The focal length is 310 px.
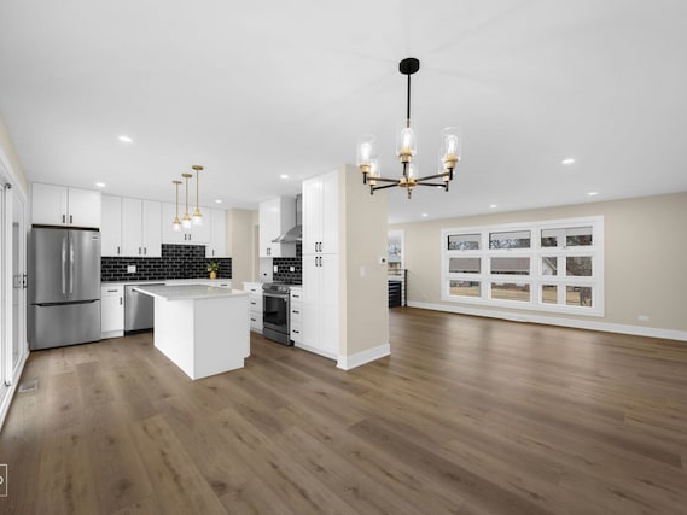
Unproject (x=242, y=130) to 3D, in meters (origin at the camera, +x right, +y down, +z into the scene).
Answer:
(-0.92, -1.15, 2.79)

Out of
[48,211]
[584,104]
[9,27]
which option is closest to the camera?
[9,27]

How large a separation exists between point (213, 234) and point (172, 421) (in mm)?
4643

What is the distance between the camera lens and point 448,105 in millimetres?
2358

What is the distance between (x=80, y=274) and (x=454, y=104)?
5.55 m

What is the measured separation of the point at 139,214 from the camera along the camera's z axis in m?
5.59

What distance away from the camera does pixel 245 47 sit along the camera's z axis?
5.62 feet

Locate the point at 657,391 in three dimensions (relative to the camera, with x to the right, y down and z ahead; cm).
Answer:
(314, 134, 310)

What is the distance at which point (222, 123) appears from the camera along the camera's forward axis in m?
2.64

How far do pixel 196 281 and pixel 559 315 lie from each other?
24.3 feet

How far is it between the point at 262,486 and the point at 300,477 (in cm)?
22

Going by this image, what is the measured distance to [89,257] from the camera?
15.6ft

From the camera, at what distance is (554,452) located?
2.10m

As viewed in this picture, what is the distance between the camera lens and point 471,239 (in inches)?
313

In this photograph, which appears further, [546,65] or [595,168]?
[595,168]

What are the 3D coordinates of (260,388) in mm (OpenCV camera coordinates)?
(-839, 1321, 3095)

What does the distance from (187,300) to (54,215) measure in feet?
10.2

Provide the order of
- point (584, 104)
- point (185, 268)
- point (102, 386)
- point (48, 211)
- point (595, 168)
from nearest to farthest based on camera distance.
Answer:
point (584, 104), point (102, 386), point (595, 168), point (48, 211), point (185, 268)

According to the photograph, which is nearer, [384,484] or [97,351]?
[384,484]

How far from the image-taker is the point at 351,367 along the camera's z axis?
369 cm

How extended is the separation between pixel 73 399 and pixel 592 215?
8.21 meters

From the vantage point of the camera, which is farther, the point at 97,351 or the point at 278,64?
the point at 97,351

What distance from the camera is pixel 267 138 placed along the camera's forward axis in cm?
296
